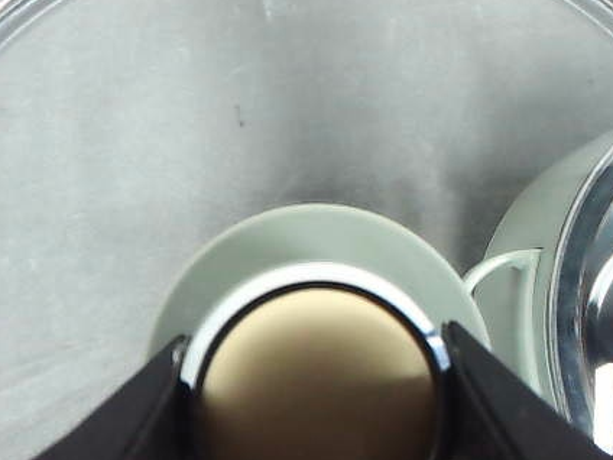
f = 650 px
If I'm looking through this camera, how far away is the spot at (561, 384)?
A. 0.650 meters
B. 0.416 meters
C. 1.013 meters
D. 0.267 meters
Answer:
D.
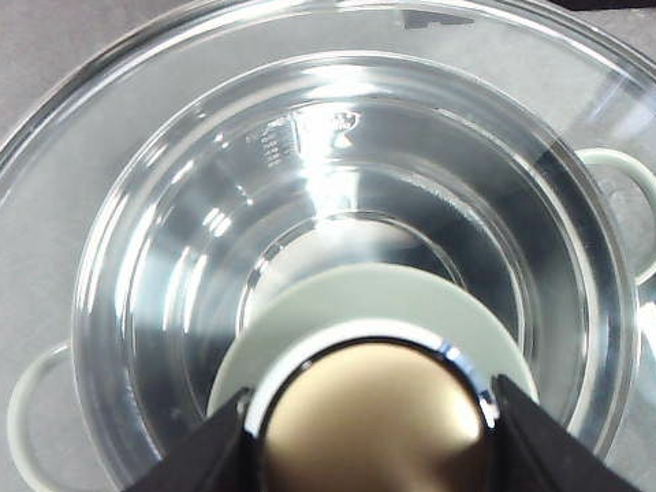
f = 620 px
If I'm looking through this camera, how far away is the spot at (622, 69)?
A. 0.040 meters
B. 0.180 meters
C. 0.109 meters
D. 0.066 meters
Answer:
B.
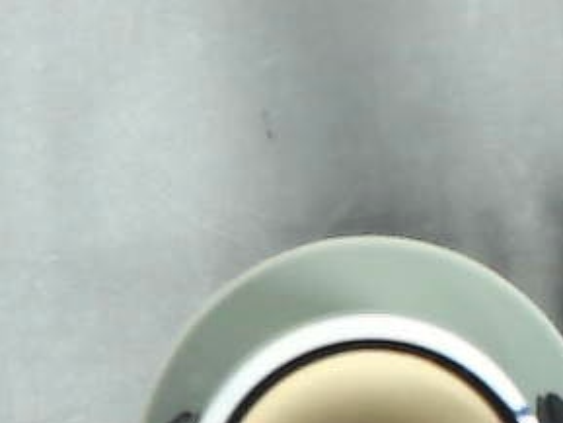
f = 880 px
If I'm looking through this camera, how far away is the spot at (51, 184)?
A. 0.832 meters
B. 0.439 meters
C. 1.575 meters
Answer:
B.
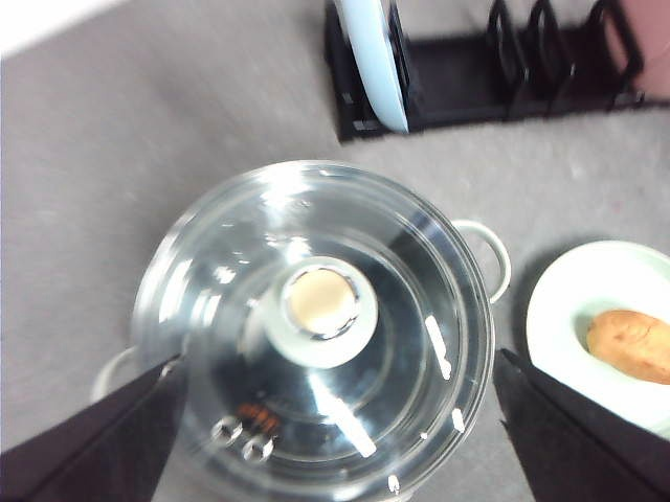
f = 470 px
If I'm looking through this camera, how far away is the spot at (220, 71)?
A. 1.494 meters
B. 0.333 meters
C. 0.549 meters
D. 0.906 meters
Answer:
C.
